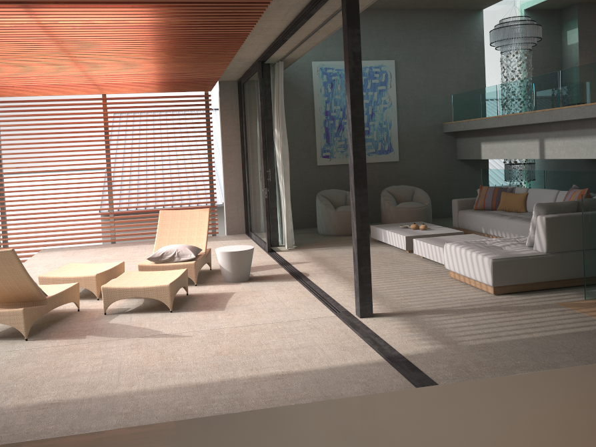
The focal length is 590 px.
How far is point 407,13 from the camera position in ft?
38.6

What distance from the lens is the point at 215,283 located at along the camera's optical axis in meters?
7.11

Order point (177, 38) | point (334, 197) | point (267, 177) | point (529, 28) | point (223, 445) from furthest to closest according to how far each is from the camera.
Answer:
point (529, 28) > point (334, 197) > point (267, 177) > point (177, 38) > point (223, 445)

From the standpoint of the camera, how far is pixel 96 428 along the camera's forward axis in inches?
135

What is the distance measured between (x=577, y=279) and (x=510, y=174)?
224 inches

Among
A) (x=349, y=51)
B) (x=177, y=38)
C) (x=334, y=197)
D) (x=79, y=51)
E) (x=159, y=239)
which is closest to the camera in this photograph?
(x=349, y=51)

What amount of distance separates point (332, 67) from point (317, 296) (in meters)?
6.59

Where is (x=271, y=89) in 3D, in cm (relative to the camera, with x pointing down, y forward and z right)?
(-221, 955, -43)

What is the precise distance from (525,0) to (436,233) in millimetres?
6552

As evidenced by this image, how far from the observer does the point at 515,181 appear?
36.9ft

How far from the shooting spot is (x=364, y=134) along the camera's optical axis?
16.9 feet

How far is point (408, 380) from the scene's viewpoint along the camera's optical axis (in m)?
3.93

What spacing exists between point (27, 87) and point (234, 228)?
14.6 ft

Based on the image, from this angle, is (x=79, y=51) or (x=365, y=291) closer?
(x=365, y=291)

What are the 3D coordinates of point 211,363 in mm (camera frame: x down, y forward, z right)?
(1023, 4408, -636)

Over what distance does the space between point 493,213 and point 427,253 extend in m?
2.27

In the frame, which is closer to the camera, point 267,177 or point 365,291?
point 365,291

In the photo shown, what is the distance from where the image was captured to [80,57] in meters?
6.82

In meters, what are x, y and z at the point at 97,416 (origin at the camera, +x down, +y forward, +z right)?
(1.15, 3.58, -1.20)

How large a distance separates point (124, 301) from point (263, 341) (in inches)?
87.6

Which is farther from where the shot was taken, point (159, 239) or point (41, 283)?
point (159, 239)

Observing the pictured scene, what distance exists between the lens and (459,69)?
12.1 m

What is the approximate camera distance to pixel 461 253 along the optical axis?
6.35 meters
